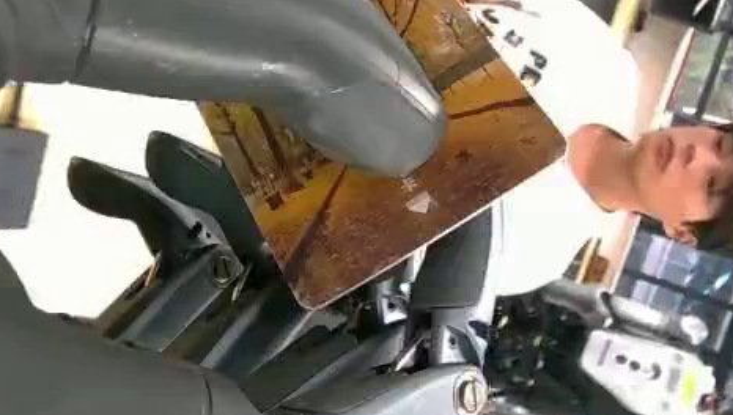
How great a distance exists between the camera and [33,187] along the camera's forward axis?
490 mm

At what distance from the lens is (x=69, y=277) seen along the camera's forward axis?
1.867 feet

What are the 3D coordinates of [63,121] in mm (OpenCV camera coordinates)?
(-221, -62, 523)

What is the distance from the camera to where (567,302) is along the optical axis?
2293 millimetres

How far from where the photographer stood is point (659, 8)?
9.407ft

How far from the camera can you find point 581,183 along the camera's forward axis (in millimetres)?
1057

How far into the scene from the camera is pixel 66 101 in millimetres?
522

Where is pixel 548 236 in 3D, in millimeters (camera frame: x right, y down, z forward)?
(293, 47, 1072)

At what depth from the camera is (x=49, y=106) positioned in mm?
507

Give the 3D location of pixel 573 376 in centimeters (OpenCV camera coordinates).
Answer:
(60.1, 49.1, 190.7)

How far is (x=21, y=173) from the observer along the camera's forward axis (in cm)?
48.0

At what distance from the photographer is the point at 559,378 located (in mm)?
1945
